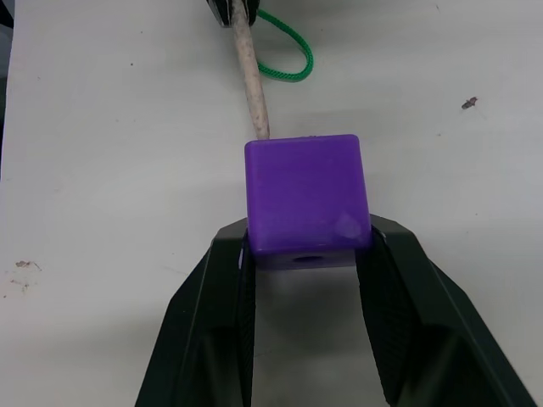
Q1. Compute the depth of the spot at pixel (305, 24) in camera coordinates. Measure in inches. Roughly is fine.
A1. 5

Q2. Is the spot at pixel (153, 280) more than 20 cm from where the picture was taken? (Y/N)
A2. N

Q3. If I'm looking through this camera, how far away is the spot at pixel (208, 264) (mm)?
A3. 69

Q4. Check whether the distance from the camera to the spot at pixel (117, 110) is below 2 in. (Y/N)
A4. N

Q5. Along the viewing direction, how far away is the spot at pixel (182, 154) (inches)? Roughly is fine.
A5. 4

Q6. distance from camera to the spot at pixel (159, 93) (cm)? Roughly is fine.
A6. 12

